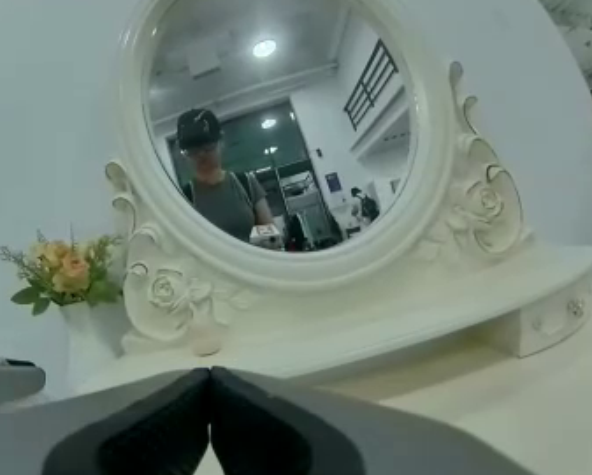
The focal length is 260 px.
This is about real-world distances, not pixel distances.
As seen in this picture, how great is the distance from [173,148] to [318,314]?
13.19 inches

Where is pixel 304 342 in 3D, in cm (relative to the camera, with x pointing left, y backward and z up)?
(-1.5, -32.2, -12.8)

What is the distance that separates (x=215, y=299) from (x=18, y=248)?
1.524ft

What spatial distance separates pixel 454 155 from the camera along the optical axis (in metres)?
0.385

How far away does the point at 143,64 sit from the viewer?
1.208ft

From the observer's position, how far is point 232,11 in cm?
40.2

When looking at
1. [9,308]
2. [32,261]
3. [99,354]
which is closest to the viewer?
[32,261]

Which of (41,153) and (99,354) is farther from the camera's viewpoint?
(41,153)

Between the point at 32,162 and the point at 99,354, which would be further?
the point at 32,162

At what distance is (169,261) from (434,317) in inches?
13.91

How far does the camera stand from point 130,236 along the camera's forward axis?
1.144ft

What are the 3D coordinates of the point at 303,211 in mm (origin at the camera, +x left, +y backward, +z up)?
(-11, -405, 38)

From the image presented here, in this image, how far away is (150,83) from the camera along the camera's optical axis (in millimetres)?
382

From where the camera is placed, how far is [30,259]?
26.9cm

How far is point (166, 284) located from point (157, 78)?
14.33 inches

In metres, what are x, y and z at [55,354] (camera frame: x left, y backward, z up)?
(0.471, -0.364, -0.248)

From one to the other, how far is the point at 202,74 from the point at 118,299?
0.428 meters

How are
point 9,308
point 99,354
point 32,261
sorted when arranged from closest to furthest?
point 32,261, point 99,354, point 9,308

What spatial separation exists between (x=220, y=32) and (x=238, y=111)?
0.558 ft

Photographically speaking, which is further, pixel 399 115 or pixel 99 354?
pixel 399 115

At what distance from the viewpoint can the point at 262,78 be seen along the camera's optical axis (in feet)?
1.346

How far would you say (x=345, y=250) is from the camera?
0.374 metres

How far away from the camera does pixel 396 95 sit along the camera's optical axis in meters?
0.424
